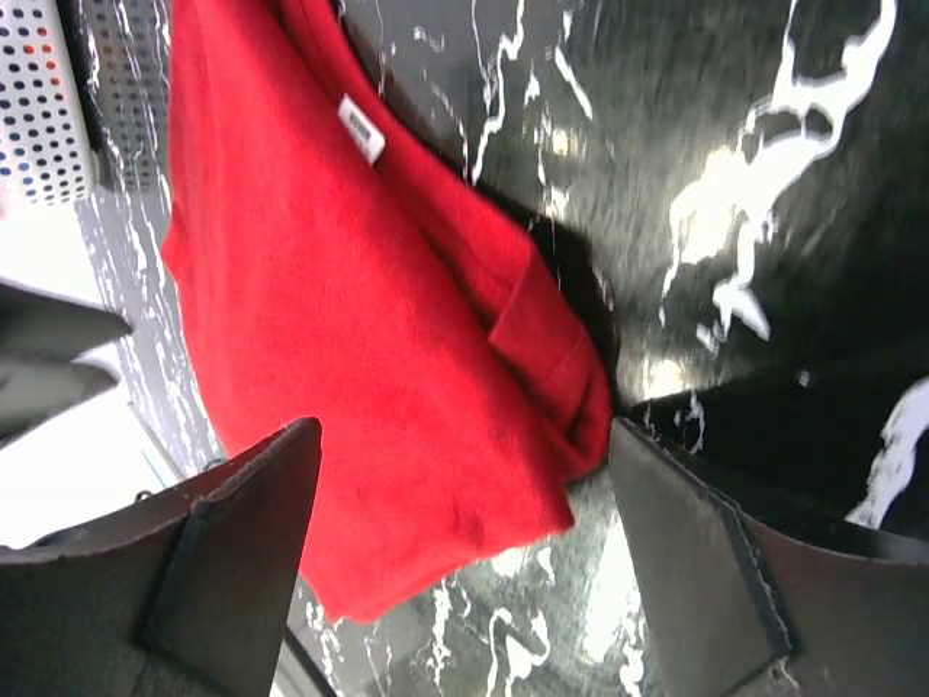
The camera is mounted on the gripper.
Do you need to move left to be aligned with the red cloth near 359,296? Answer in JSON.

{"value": true}

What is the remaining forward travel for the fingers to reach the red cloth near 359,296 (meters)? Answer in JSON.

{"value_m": 0.046}

